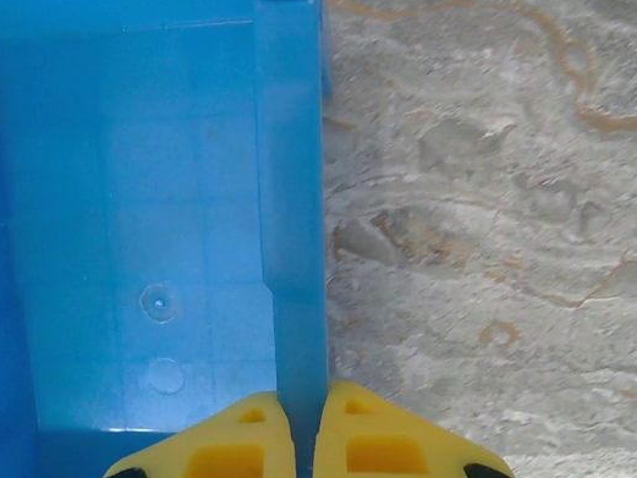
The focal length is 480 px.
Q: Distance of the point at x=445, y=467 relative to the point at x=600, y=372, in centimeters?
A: Looks like 16.7 cm.
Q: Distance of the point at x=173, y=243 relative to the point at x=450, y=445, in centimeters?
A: Looks like 14.6 cm.
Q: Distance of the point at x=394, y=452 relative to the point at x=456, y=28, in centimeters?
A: Looks like 15.8 cm.
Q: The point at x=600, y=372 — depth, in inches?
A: Estimated at 7.7 in.
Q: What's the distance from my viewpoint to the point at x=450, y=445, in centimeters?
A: Roughly 6.9 cm from the viewpoint.
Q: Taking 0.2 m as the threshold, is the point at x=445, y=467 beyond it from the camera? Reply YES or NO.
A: NO
